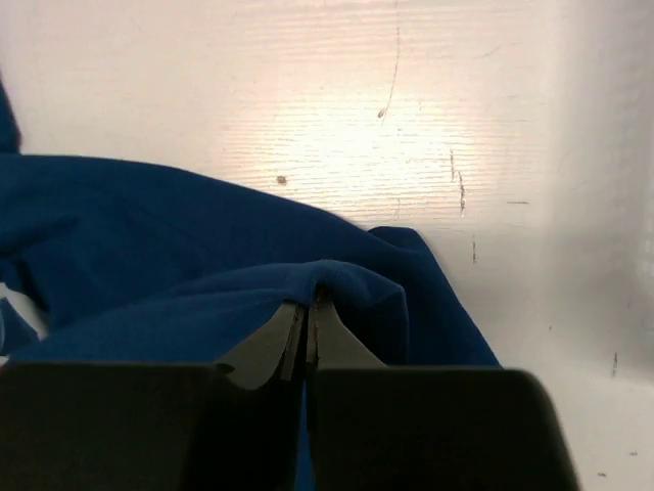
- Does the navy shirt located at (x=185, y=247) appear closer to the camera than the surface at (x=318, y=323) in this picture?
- No
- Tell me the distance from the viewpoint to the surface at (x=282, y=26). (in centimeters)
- 24.4 cm
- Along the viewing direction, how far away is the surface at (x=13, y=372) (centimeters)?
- 3.4 cm
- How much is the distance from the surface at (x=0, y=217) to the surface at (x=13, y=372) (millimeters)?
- 319 mm
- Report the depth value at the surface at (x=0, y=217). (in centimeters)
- 27.7 cm
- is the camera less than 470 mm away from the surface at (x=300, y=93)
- Yes
